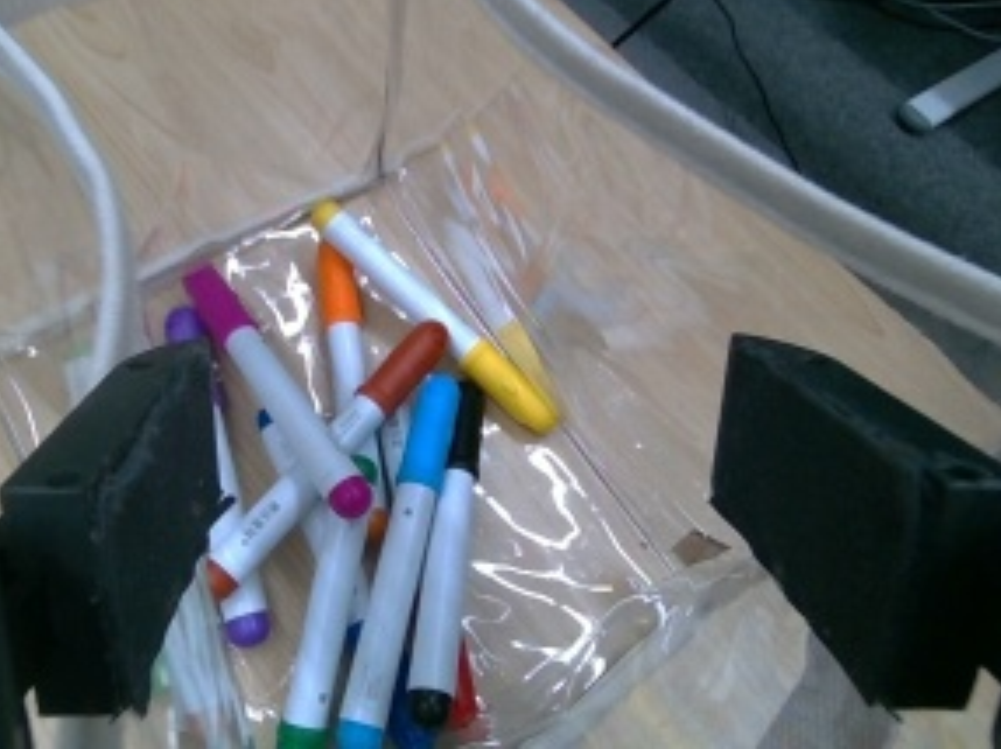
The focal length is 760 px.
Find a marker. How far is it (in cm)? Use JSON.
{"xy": [488, 365], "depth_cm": 31.5}
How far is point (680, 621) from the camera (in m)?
0.294
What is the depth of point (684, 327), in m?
0.360
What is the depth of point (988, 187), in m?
1.405
